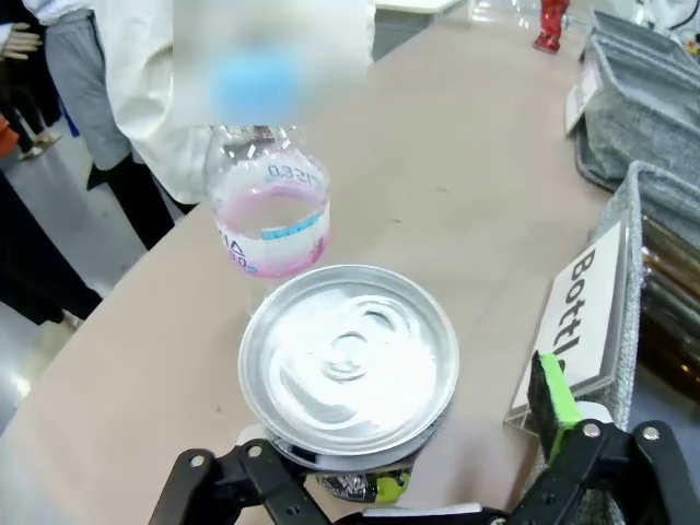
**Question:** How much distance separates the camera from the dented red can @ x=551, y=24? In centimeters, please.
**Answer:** The depth is 56.5 cm.

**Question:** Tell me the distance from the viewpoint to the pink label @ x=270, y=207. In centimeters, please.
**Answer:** Somewhere near 15.8 cm.

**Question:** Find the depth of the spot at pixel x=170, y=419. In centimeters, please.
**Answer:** The camera is 21.4 cm from the spot at pixel x=170, y=419.

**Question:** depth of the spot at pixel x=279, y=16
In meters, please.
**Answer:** 0.121 m.

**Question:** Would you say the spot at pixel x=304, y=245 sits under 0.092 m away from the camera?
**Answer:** No.

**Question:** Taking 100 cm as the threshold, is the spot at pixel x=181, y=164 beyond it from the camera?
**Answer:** No.

